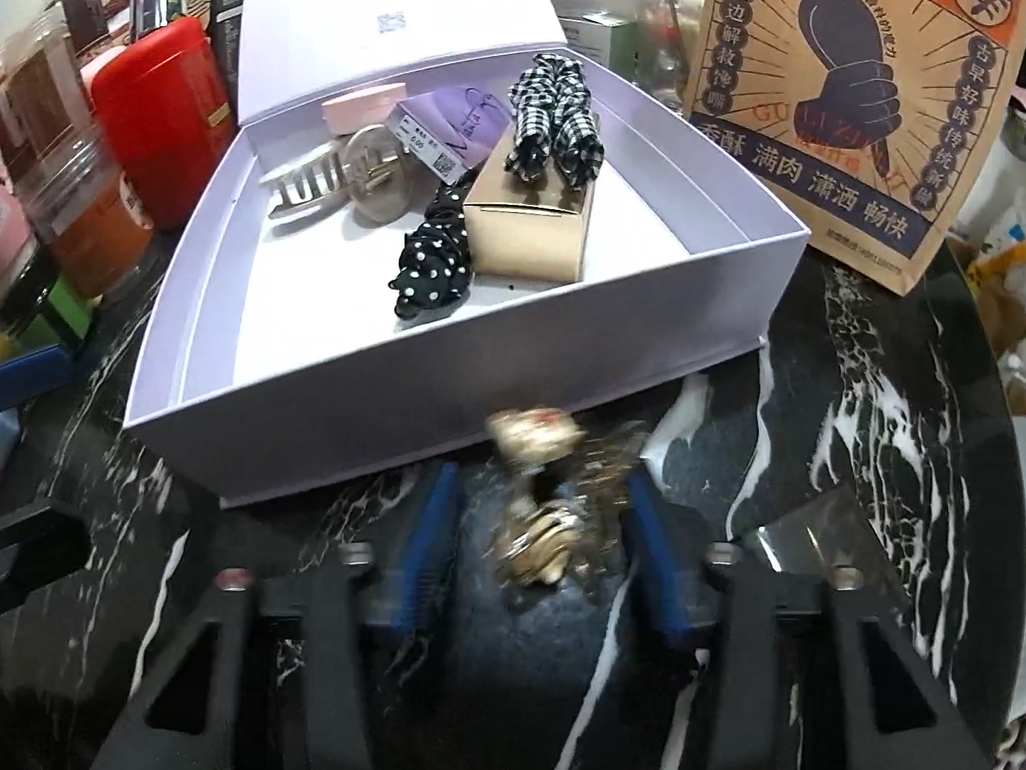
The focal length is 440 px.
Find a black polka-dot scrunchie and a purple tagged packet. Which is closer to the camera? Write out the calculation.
Black polka-dot scrunchie: pixel (432, 256), depth ≈ 15.8 cm
Purple tagged packet: pixel (453, 128), depth ≈ 19.0 cm
Comparison: 15.8 < 19.0
Answer: black polka-dot scrunchie
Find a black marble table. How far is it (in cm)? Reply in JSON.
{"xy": [868, 408], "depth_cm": 14.3}
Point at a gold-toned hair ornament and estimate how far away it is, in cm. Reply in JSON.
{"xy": [542, 508], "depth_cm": 10.3}
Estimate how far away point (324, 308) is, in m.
0.178
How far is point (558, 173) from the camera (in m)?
0.163
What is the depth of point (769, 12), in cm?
12.8
